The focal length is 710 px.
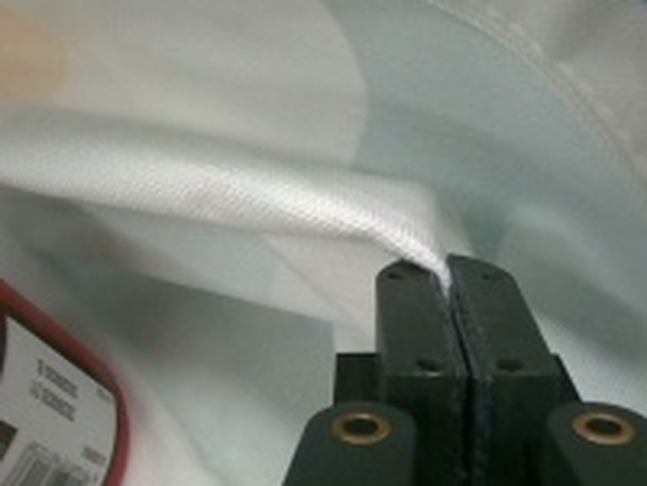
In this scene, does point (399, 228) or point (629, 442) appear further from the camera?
point (399, 228)

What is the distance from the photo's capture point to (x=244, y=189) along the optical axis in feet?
0.452

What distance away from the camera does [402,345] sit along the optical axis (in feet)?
0.279

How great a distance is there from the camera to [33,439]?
13.8 centimetres

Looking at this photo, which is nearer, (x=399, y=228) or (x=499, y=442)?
(x=499, y=442)

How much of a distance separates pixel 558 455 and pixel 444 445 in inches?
0.60

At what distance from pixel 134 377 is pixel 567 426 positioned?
0.443ft

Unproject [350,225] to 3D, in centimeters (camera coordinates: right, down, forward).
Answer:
(0.5, -0.3, 12.6)

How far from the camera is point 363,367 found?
9.1 cm

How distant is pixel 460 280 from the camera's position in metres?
0.104

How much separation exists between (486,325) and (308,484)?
0.035m

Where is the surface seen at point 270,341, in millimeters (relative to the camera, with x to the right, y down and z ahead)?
(-13, 25, 178)

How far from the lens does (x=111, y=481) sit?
0.165m

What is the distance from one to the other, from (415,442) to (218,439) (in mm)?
110

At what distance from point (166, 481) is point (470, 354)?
107mm

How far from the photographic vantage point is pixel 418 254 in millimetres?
117

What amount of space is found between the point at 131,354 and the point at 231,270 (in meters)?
0.034

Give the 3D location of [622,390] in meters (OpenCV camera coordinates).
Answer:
(0.068, 0.033, 0.153)

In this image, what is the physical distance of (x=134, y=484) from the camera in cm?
16.8

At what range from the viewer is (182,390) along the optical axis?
0.581 feet
